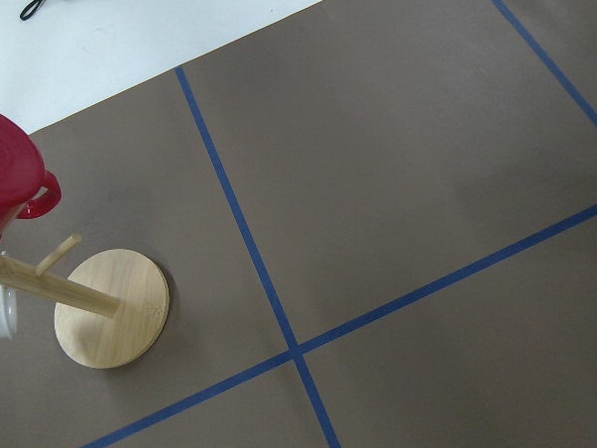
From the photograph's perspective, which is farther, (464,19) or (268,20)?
(268,20)

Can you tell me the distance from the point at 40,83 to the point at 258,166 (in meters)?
0.449

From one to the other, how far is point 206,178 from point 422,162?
0.819 feet

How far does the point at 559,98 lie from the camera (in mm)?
513

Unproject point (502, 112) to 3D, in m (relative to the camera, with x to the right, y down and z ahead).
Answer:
(0.230, -0.126, 0.518)

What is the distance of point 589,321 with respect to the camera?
433 millimetres

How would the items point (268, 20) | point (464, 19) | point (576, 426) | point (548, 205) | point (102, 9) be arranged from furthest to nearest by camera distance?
point (102, 9)
point (268, 20)
point (464, 19)
point (548, 205)
point (576, 426)

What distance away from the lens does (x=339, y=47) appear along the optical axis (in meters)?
0.580

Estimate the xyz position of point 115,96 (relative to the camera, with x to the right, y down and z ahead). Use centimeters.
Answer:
(-24.0, -16.7, 60.7)

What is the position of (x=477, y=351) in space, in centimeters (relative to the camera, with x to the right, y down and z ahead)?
(17.1, 12.2, 44.0)

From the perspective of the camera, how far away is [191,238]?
20.60 inches

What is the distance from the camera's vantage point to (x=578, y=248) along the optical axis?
1.500 feet

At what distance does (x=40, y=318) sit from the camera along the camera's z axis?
518mm

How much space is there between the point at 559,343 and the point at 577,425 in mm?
72

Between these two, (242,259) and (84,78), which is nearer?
(242,259)

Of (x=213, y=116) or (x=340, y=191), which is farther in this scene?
(x=213, y=116)

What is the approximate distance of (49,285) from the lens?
0.392 metres

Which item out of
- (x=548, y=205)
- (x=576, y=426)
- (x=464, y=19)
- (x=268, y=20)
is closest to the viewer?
(x=576, y=426)

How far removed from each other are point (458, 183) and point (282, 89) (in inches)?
9.50

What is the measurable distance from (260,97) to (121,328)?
1.027ft

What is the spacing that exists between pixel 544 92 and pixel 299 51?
0.295m

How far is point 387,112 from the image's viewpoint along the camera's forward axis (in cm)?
53.9

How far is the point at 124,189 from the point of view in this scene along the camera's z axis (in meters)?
0.557
